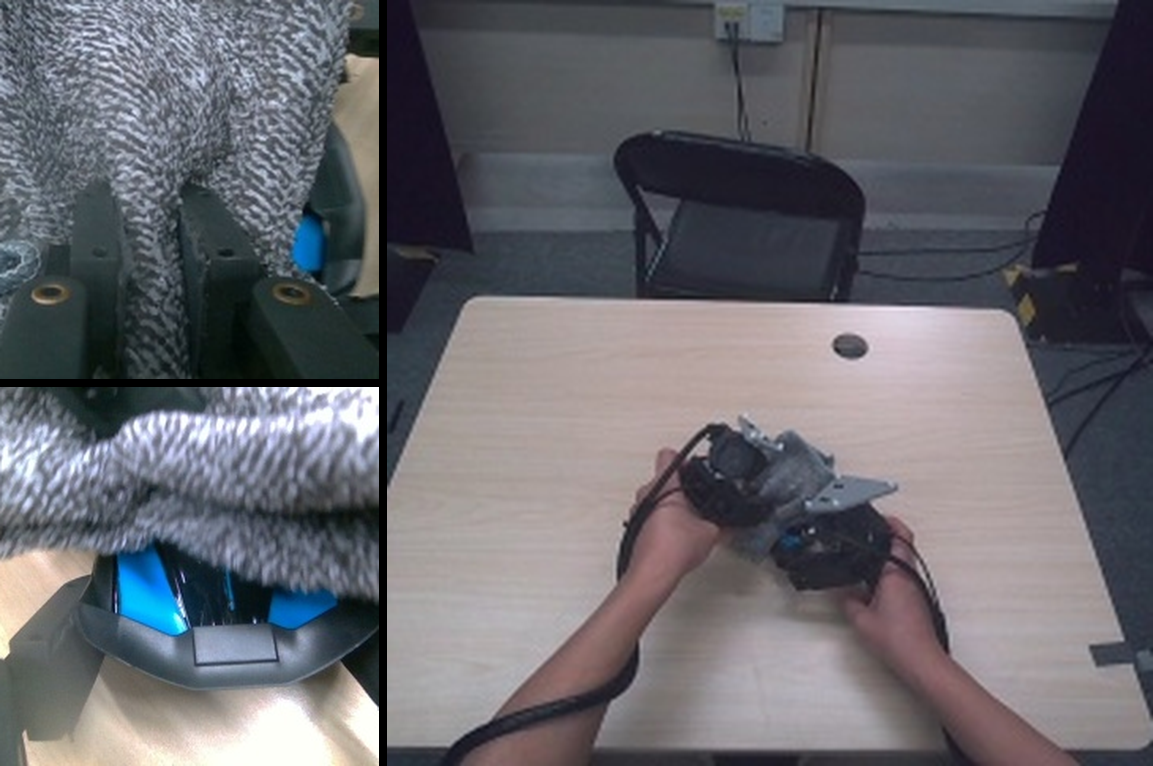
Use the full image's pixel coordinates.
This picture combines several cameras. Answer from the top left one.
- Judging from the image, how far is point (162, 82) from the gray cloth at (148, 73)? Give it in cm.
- Around 0.4 cm, point to point.
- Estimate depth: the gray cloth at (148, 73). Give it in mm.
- Looks like 96 mm.
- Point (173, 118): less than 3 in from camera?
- No
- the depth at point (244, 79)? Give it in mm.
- I'd estimate 100 mm.
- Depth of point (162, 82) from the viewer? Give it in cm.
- Approximately 9.6 cm.
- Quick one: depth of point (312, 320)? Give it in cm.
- About 6.5 cm from the camera.
